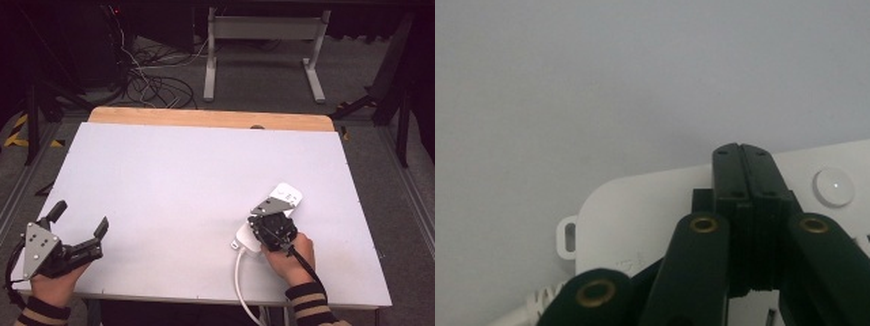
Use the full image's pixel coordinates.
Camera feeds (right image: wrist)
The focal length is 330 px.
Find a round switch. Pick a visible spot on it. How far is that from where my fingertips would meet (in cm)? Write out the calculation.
Where the fingertips would meet: pixel (727, 169), depth ≈ 11.2 cm
Round switch: pixel (834, 186), depth ≈ 12.1 cm
Forward = object depth - fingertip depth = 12.1 - 11.2 = 0.9 cm
Right of the fingertips ≈ 4.0 cm
Down from the fingertips ≈ 0.7 cm
Straight-line distance = √(forward² + right² + down²) = √(0.9² + 4.0² + 0.7²) = 4.2 cm
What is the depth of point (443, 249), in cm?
12.5
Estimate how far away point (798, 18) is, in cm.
20.9
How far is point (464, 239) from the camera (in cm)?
12.8
